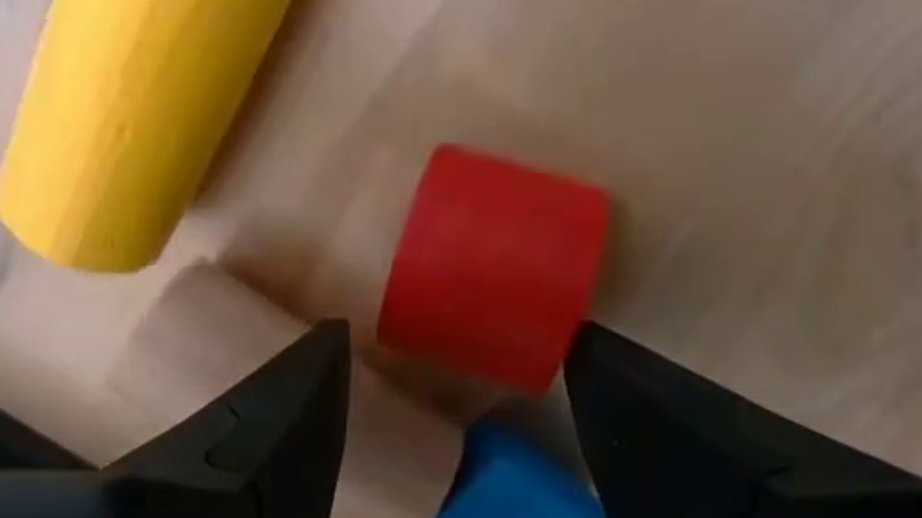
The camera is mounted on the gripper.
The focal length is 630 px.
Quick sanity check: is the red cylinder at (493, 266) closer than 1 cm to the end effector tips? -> No
